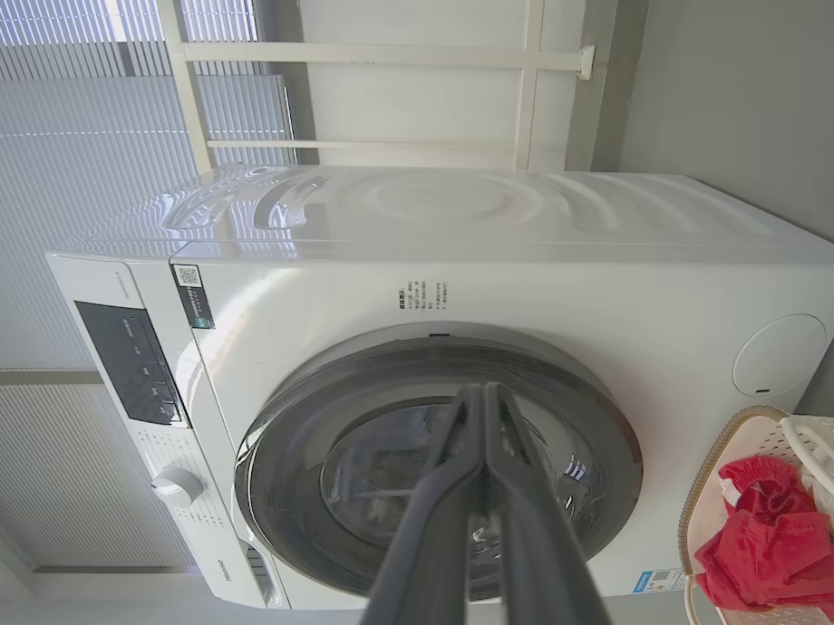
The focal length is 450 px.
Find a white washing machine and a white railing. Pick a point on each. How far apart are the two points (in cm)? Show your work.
White washing machine: pixel (303, 295), depth ≈ 38.6 cm
White railing: pixel (528, 60), depth ≈ 93.3 cm
Difference in the image plane ≈ 59.6 cm
Depth difference = 93.3 - 38.6 = 54.7 cm
Total distance = √(difference in the image plane² + depth difference²) = √(59.6² + 54.7²) = 80.9 cm
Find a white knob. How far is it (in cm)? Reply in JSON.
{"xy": [178, 487], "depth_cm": 49.3}
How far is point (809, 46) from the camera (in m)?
0.496
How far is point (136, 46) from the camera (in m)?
0.907
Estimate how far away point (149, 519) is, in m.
1.573
